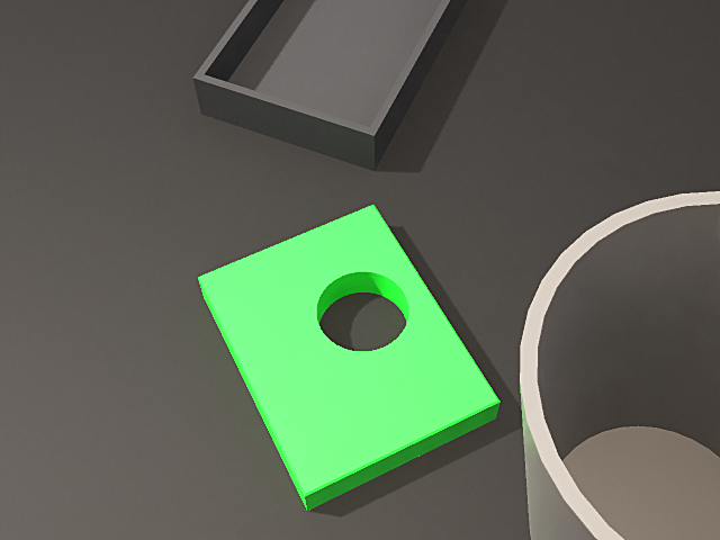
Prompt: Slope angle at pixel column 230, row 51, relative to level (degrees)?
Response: 89 degrees.

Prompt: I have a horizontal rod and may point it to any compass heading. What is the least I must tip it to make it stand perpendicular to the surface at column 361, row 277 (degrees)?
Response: 1 degree.

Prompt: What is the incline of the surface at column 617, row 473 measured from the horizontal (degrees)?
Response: 0 degrees.

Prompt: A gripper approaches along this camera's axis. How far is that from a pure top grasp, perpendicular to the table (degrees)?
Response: 33 degrees.

